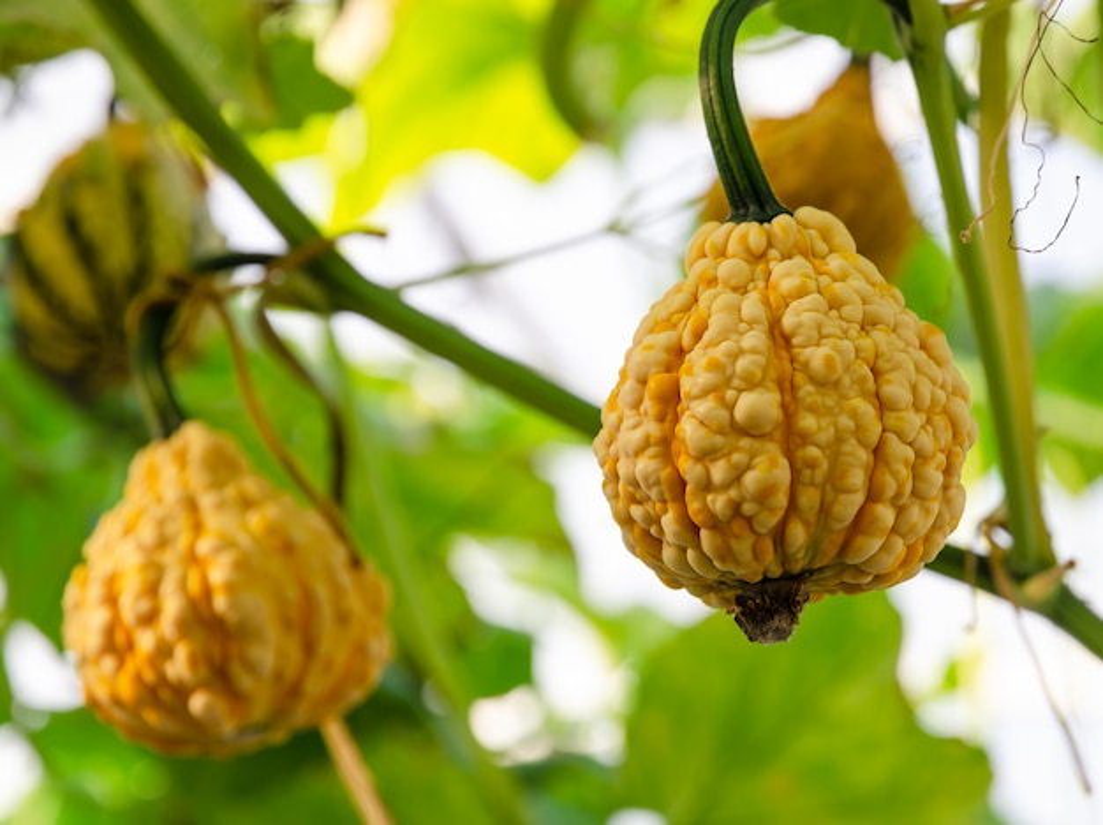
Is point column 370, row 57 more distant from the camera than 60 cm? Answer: Yes
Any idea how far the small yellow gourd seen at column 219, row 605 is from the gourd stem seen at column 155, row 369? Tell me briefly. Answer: 10.3 cm
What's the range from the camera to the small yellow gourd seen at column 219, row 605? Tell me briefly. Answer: Around 71.2 cm.
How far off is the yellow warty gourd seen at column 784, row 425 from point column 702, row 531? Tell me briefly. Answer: Looks like 3.1 cm.
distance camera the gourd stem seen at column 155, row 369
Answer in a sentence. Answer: Its depth is about 78.2 cm.
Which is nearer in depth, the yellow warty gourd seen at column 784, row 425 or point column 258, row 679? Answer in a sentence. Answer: I'd say the yellow warty gourd seen at column 784, row 425.
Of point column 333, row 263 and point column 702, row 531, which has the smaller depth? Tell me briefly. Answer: Point column 702, row 531, I think.
